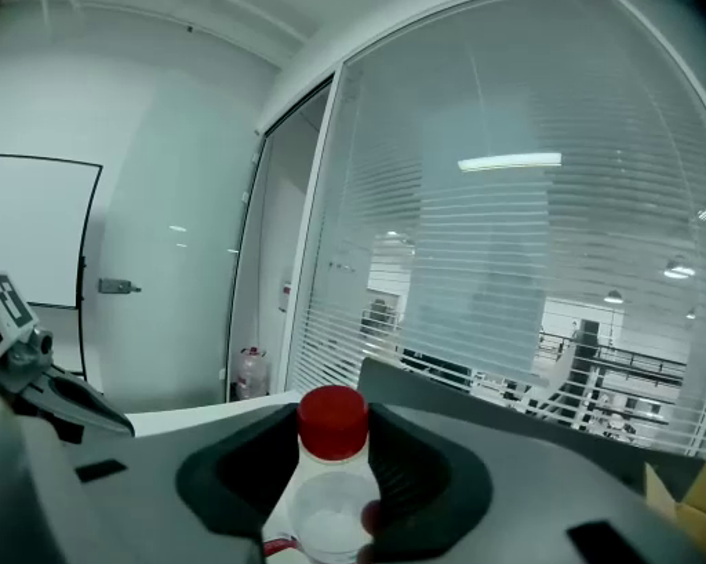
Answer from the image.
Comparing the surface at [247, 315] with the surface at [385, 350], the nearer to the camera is the surface at [385, 350].
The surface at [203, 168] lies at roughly 46.2 inches from the camera.
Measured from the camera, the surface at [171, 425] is 13.2 inches away.
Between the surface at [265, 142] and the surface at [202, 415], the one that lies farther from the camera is the surface at [265, 142].
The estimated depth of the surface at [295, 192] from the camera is 82.2 inches.
